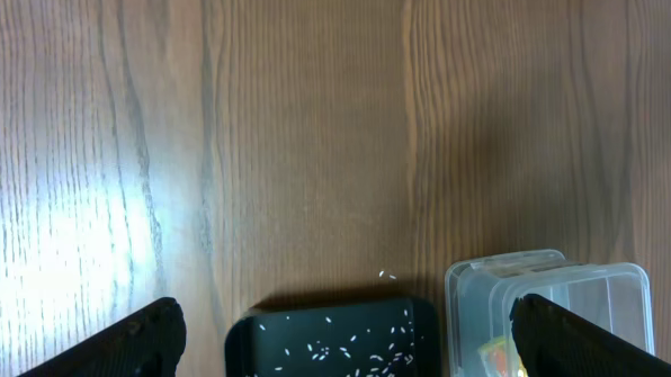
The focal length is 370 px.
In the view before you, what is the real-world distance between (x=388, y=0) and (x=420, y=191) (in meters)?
0.196

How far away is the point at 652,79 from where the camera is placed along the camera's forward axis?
42.2 cm

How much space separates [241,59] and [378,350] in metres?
0.310

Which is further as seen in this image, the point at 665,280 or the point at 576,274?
the point at 665,280

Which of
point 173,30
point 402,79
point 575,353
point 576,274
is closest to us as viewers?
point 575,353

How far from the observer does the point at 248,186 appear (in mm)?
342

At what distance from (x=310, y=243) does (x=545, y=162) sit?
0.274 meters

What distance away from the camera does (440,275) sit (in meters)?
0.375

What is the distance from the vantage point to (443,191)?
14.83 inches

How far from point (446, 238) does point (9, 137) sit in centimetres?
40.3

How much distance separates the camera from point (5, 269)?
0.308 metres

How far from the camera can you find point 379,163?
14.34 inches

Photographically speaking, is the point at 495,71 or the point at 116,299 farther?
the point at 495,71

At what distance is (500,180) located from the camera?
15.26 inches

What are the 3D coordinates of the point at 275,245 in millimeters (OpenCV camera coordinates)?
(-56, 54, 347)

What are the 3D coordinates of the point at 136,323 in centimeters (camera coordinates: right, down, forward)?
(-4.2, 2.8, 7.8)

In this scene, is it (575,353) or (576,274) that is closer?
(575,353)

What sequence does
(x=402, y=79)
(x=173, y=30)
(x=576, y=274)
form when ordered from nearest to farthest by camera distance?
(x=576, y=274), (x=173, y=30), (x=402, y=79)

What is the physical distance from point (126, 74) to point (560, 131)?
44.4cm

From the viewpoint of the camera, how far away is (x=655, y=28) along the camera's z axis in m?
0.422

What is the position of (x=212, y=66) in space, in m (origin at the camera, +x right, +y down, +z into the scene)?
(-0.112, -0.111, 0.335)

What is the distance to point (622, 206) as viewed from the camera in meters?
0.414

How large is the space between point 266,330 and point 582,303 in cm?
30.5
